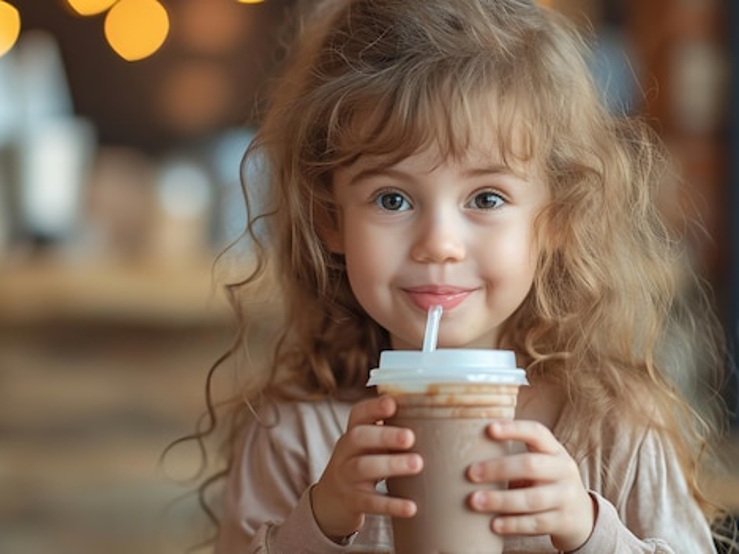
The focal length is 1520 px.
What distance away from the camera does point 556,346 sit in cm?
161

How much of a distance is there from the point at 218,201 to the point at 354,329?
11.0 ft

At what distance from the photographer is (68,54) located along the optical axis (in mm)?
6296

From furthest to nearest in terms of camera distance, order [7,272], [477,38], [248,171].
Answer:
1. [7,272]
2. [248,171]
3. [477,38]

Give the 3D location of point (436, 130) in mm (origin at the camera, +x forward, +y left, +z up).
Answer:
(1441, -63, 139)

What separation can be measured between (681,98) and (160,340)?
1.77m

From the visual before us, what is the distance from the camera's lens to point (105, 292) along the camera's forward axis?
4.45m

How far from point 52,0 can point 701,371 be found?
10.6ft

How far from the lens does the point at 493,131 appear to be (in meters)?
1.46

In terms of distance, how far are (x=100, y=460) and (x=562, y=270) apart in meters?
3.07

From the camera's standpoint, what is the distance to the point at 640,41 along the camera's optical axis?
5330 millimetres

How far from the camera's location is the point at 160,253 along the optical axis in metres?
4.72

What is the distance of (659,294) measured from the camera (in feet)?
5.42

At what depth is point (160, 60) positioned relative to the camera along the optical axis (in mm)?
6495

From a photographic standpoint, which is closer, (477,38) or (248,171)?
(477,38)

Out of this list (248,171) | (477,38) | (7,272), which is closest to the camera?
(477,38)

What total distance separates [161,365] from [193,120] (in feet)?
6.35

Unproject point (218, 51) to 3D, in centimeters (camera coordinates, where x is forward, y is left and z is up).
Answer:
(655, 65, 97)

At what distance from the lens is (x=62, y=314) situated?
449 cm

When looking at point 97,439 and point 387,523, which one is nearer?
point 387,523

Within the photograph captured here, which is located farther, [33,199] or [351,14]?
[33,199]

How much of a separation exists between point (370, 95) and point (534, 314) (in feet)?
1.01

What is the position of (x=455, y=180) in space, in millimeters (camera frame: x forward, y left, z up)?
(1440, -81, 91)
